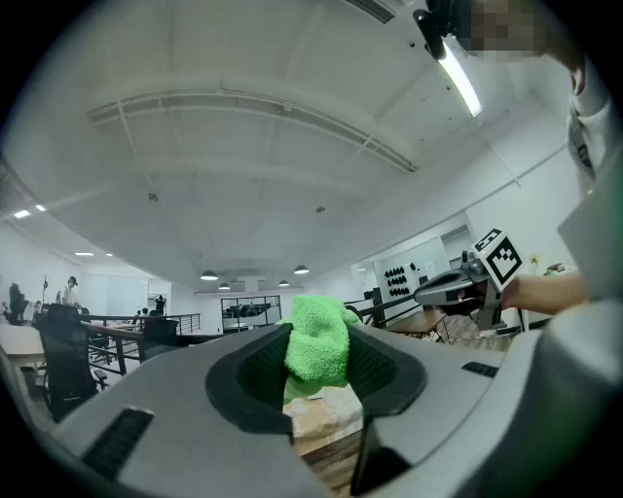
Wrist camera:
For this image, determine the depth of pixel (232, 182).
109.7 in
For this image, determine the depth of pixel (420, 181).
104.3 in
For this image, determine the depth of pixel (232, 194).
120.9 in
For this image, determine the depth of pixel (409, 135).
75.8 in
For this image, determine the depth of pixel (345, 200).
153.5 in
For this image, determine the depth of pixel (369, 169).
115.4 in
